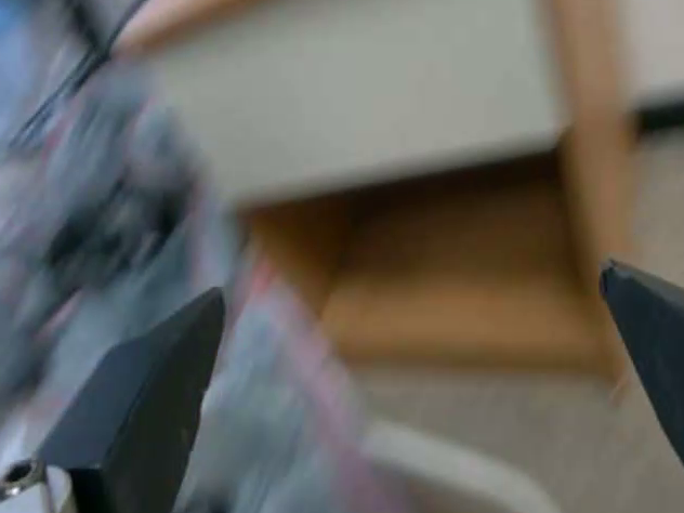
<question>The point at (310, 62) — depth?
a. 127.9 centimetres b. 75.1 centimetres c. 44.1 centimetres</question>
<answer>c</answer>
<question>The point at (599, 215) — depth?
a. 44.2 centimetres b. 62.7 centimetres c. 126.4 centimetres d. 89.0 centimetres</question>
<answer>a</answer>
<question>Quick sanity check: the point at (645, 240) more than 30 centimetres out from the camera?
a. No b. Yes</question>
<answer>b</answer>
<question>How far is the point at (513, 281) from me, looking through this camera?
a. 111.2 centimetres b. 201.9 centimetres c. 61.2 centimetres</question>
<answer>c</answer>
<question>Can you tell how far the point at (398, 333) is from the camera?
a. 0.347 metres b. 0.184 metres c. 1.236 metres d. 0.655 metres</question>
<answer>d</answer>
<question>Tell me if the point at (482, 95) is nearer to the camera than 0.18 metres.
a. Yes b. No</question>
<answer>b</answer>
